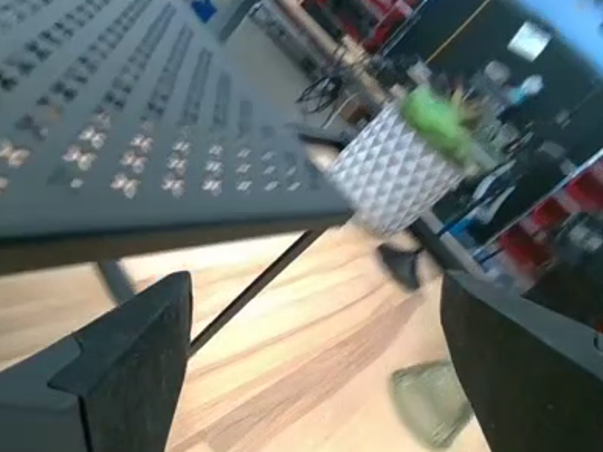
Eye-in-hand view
> Find the distance between pixel (583, 101) and the camera. Measure in mm.
4134 mm
> Find the distance between pixel (599, 367) and the camera. Measure in mm.
67 mm
> Find the distance between pixel (574, 407) and the camera. Measure in mm.
69 mm
> Find the distance between pixel (473, 431) and the camera. Measure in mm.
460 mm
> Find the distance between pixel (521, 99) and the camera. Measure in mm.
4361 mm
> Find the distance between pixel (555, 90) and the camera. Measure in mm.
4238 mm
> Calculate the distance from pixel (555, 90) to pixel (521, 99). Measure in mm.
264 mm
> How far does pixel (228, 89) lie from the point of view of this shot? Measure in mm.
208 mm
